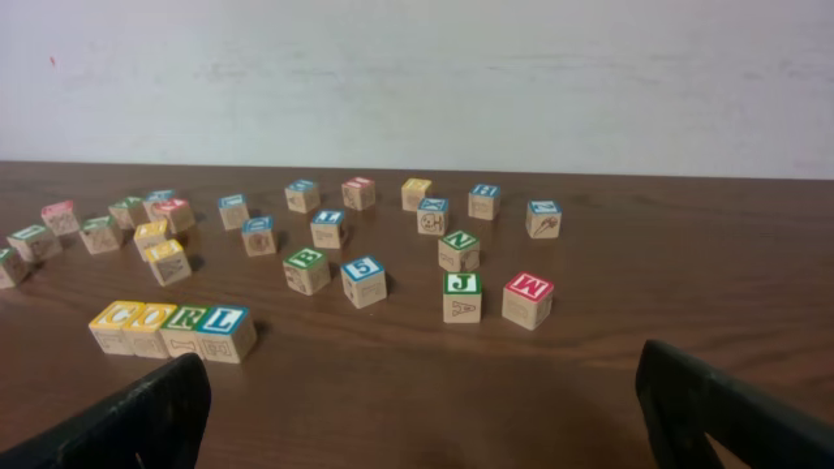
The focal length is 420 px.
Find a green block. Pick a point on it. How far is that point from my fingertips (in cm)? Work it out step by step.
Where the fingertips would meet: pixel (411, 387), depth ~ 9.5 cm
Green block: pixel (461, 284), depth ~ 34.4 cm
Ahead = object depth - fingertip depth = 34.4 - 9.5 = 24.9 cm
Right of the fingertips ~ 4.0 cm
Down from the fingertips ~ 0.8 cm
Straight-line distance = sqrt(ahead**2 + right**2 + down**2) = sqrt(24.9**2 + 4.0**2 + 0.8**2) = 25.2 cm
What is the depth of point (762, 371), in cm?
29.4
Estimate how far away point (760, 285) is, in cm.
37.2
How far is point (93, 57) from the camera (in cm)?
62.4
